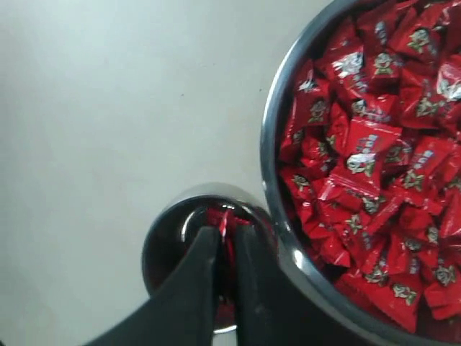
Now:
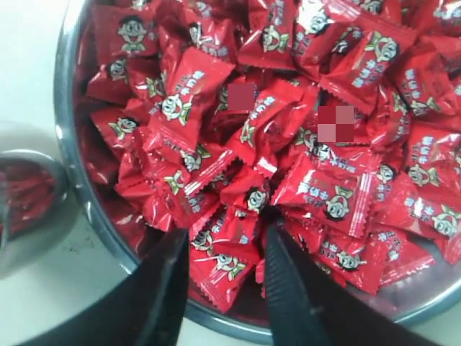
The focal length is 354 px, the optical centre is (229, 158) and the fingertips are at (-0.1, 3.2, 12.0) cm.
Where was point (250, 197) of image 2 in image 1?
[429, 232]
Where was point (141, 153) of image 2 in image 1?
[318, 202]
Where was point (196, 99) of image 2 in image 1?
[377, 156]
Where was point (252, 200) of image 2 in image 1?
[431, 234]
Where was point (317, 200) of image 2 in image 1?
out of view
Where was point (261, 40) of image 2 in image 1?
[416, 108]
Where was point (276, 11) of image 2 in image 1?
[426, 87]
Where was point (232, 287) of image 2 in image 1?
[412, 312]
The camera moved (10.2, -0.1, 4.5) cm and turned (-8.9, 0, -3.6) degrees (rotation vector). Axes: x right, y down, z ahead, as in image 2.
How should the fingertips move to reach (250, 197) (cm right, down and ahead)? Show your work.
In image 1: (429, 232)
Lens distortion: small
With the camera's turn undone = (429, 232) rotated by (8.9, 0, 3.6) degrees = (421, 188)
Shift in x = 421 - 250 = 171 px
Pixels from centre = 421 - 229 = 192 px
Depth = (focal length × move right - pixels from centre × move ahead) / shift = (354 × 10.2 - 192 × 4.5) / 171 = (3610.8 - 864) / 171 = 2746.8 / 171 = 16.1 cm
Right of the camera = (x - centre x) × depth / focal length = (250 - 229) × 16.1 / 354 = 1.0 cm
Down from the camera = (y - centre y) × depth / focal length = (197 - 158) × 16.1 / 354 = 1.8 cm
Offset = (right, down, depth) - fingertips = (1.0, 1.8, 16.1) - (-0.1, 3.2, 12.0) = (1.1, -1.4, 4.1) cm
Between the fingers? no
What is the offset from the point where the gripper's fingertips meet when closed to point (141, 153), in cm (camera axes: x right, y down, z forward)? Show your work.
In image 1: (318, 202)
Lens distortion: small
With the camera's turn undone = (318, 202) rotated by (8.9, 0, 3.6) degrees = (316, 152)
Shift in x = 316 - 141 = 175 px
Pixels from centre = 316 - 229 = 87 px
Depth = (focal length × move right - pixels from centre × move ahead) / shift = (354 × 10.2 - 87 × 4.5) / 175 = (3610.8 - 391.5) / 175 = 3219.3 / 175 = 18.4 cm
Right of the camera = (x - centre x) × depth / focal length = (141 - 229) × 18.4 / 354 = -4.6 cm
Down from the camera = (y - centre y) × depth / focal length = (153 - 158) × 18.4 / 354 = -0.3 cm
Offset = (right, down, depth) - fingertips = (-4.6, -0.3, 18.4) - (-0.1, 3.2, 12.0) = (-4.5, -3.5, 6.4) cm
Between the fingers? no
